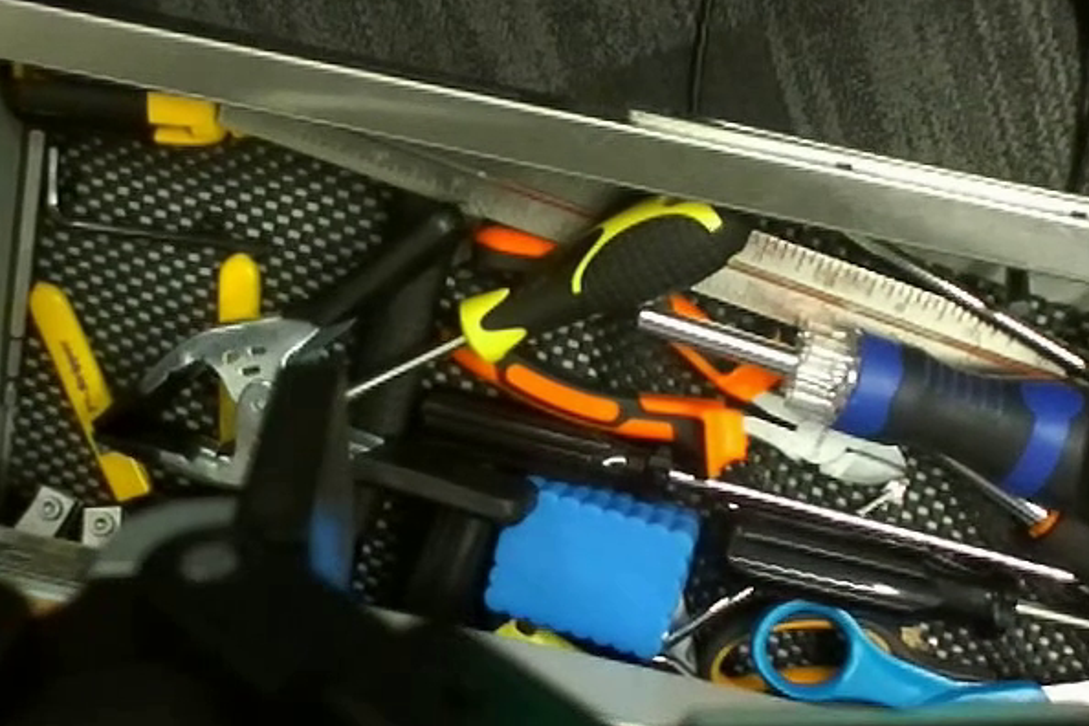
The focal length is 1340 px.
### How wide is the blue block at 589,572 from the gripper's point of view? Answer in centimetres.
6.5 centimeters.

